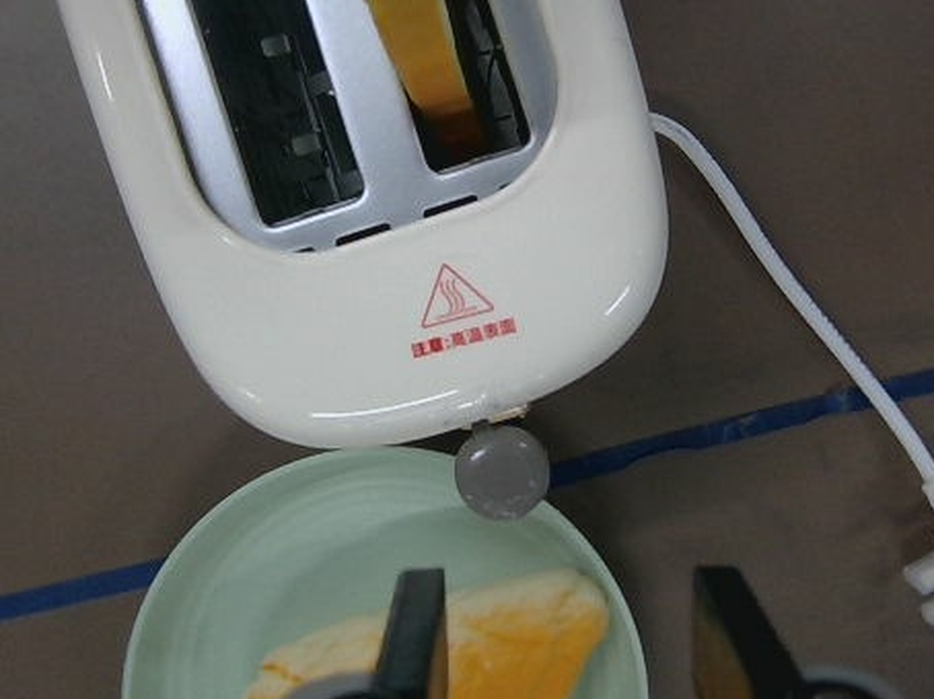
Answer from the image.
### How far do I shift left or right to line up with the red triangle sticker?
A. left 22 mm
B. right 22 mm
A.

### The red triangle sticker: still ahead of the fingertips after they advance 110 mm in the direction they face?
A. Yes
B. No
B.

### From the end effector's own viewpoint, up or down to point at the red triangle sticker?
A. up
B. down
A.

